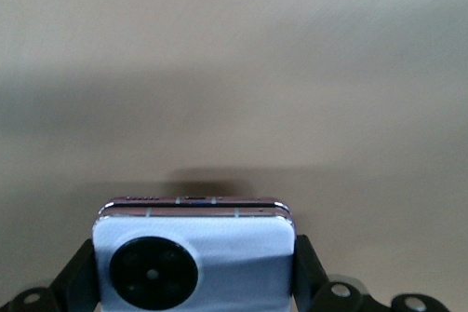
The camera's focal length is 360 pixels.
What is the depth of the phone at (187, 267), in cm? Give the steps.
Real span: about 7.3 cm
Endpoints: (98, 267), (291, 267)
Span in the image = 291 - 98 = 193 px
Distance from the camera = focal length * real span / span in the image = 360 * 7.3 / 193 = 13.6 cm
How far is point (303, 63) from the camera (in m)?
0.167
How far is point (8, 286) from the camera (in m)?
0.191
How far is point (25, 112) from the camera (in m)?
0.174
